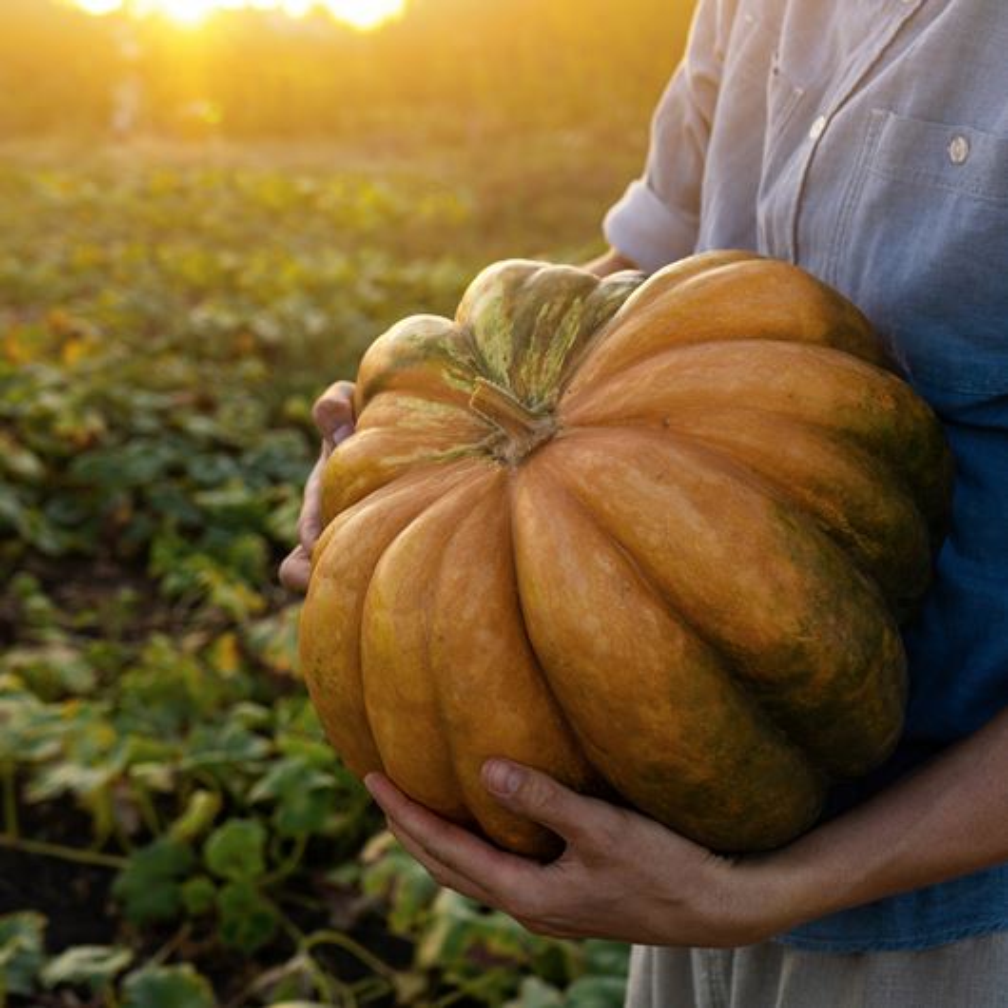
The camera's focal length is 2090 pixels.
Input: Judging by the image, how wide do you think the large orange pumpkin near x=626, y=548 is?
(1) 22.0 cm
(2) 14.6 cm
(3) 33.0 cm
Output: (3)
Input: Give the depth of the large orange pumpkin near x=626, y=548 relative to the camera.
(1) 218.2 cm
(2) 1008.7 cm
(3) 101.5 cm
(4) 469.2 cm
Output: (3)
